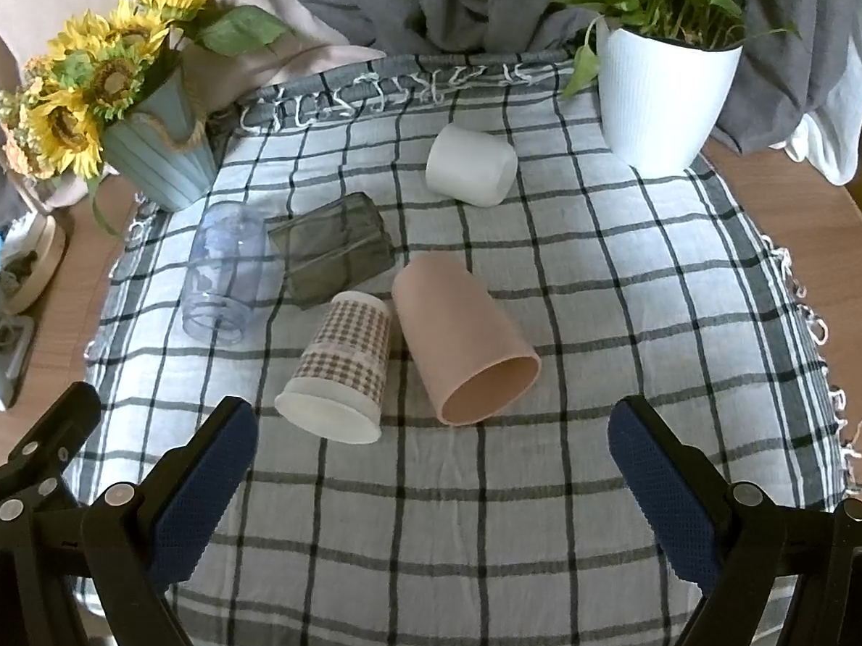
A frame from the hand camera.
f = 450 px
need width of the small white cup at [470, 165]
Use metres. 0.079 m
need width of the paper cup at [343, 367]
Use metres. 0.058 m
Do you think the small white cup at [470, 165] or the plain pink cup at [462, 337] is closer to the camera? the plain pink cup
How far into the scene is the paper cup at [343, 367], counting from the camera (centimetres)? 27.1 cm
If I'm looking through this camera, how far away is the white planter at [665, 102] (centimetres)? 32.6 cm
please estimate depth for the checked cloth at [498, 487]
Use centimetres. 26.9 cm
